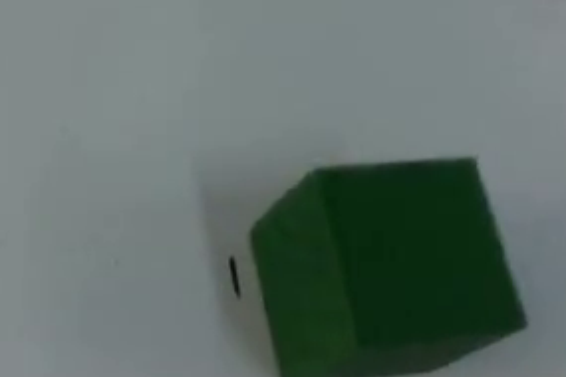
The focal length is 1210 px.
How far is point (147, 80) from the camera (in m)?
0.377
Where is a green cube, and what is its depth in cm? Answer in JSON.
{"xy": [388, 270], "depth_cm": 31.0}
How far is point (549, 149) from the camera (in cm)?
41.2
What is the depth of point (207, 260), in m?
0.356
